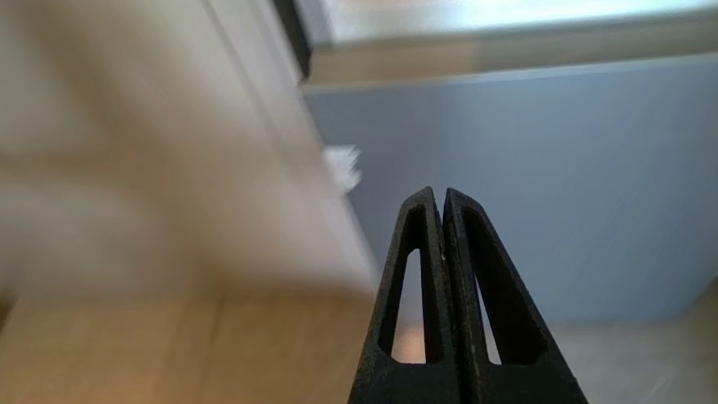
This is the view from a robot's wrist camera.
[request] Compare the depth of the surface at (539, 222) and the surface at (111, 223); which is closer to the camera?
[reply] The surface at (539, 222).
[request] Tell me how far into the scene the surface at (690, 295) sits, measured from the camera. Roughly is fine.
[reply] Approximately 95cm.
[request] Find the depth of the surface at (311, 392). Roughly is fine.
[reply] Approximately 120cm.
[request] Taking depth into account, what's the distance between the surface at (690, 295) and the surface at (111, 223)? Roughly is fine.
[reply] Approximately 113cm.
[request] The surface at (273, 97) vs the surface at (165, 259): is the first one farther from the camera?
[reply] No.
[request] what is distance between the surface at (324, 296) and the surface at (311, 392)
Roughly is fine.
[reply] Approximately 23cm.
